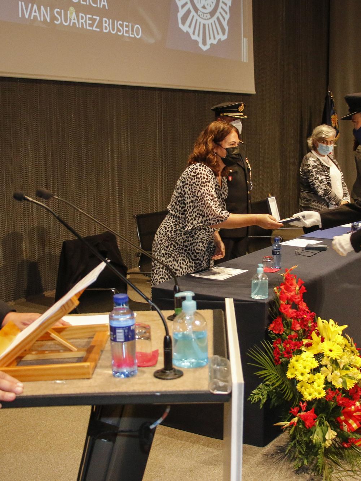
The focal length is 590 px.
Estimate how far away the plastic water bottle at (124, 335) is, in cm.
127.1
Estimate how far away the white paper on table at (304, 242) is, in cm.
391.2
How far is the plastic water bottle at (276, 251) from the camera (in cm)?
315.2
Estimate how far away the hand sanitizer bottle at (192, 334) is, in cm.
140.3
